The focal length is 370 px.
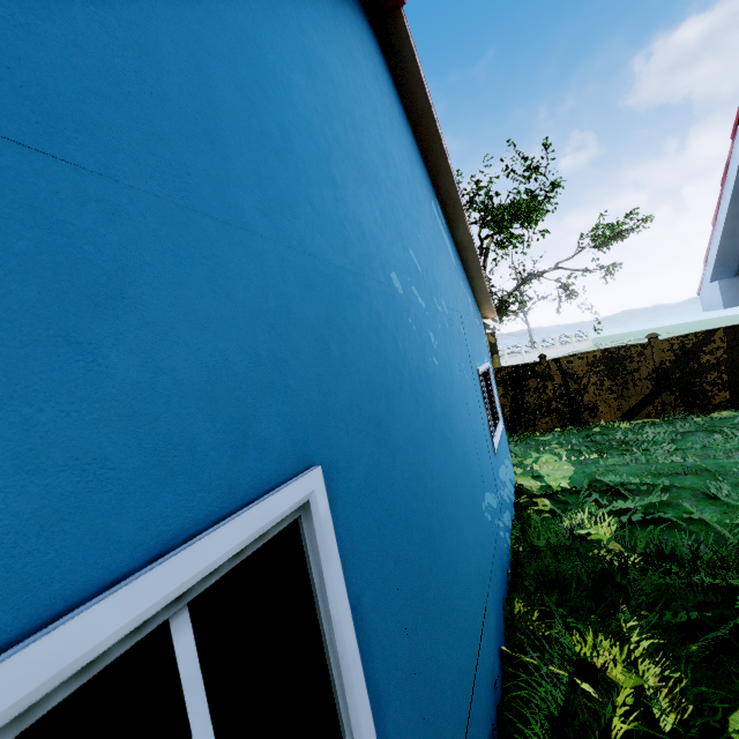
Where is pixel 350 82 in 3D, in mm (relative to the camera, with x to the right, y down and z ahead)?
(-141, -2128, 2740)

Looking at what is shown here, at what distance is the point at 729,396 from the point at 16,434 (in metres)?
14.7

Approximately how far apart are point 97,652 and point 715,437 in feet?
38.3

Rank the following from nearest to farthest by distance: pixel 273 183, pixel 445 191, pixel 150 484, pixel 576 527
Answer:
pixel 150 484 → pixel 273 183 → pixel 445 191 → pixel 576 527

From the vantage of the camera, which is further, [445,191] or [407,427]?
[445,191]

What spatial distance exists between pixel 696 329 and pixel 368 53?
2474 inches

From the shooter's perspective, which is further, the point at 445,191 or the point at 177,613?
the point at 445,191

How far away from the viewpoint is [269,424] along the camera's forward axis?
48.8 inches

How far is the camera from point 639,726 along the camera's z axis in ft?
9.78

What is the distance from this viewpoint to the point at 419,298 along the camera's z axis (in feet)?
11.3

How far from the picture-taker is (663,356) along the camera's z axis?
1105cm

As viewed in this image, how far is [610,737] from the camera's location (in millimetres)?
3008

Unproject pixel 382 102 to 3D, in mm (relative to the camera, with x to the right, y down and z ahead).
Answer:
(127, -2566, 3547)

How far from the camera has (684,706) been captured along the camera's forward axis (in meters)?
3.09

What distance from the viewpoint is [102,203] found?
859mm

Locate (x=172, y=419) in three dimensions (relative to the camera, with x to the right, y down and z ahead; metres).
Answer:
(-0.49, 0.12, 0.92)

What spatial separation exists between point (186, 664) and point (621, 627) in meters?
4.77

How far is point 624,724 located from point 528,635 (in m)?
1.05

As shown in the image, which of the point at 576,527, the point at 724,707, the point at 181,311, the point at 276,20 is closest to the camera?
the point at 181,311

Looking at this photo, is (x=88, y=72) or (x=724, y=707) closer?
(x=88, y=72)

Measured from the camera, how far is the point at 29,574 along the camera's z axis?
62 centimetres

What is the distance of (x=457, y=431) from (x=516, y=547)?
3.26 meters

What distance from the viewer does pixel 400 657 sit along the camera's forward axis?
1770 mm
